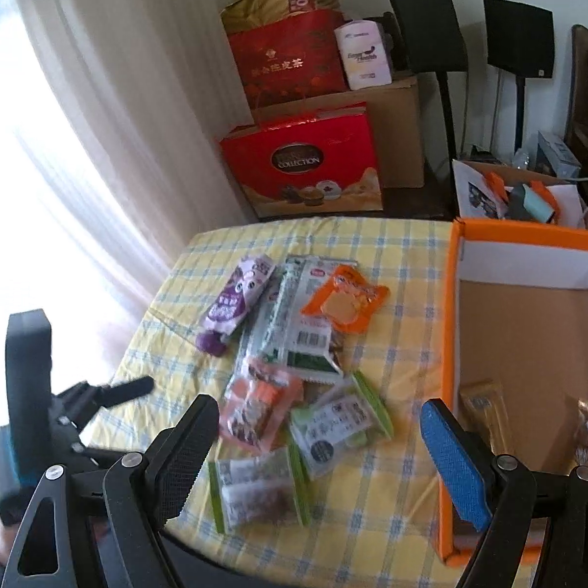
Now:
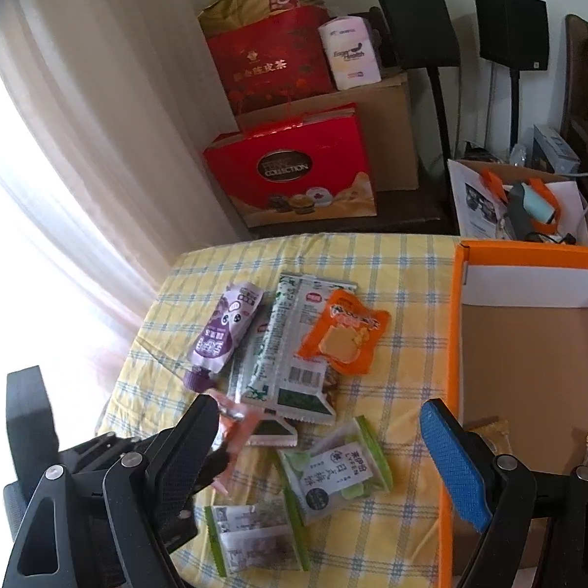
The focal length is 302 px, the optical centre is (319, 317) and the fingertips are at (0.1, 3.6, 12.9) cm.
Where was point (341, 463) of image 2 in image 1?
[343, 414]
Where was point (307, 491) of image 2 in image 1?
[312, 444]
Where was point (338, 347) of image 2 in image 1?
[338, 309]
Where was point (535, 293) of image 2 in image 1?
[528, 272]
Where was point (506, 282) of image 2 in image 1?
[500, 259]
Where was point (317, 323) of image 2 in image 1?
[321, 292]
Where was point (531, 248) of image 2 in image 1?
[523, 226]
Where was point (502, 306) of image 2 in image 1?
[497, 283]
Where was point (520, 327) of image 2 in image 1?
[514, 302]
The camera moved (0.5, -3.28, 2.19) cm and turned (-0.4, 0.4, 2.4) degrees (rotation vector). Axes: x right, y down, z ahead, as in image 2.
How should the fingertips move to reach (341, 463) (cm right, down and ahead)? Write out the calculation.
Match in image 1: (343, 414)
Lens distortion: too large to triangulate
Estimated depth ≈ 20.0 cm
Right of the camera ≈ 1.6 cm
Down from the camera ≈ 10.6 cm
Offset = (right, down, depth) − fingertips = (1.6, 10.6, 20.0) − (0.1, 3.6, 12.9) = (1.5, 7.0, 7.1) cm
Would closing now pinch that exact spot? no
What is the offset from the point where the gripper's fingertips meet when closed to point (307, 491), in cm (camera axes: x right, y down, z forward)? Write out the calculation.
Match in image 1: (312, 444)
Lens distortion: too large to triangulate
Estimated depth ≈ 19.5 cm
Right of the camera ≈ -0.9 cm
Down from the camera ≈ 12.8 cm
Offset = (right, down, depth) − fingertips = (-0.9, 12.8, 19.5) − (0.1, 3.6, 12.9) = (-1.0, 9.2, 6.6) cm
Would closing now pinch that exact spot? no
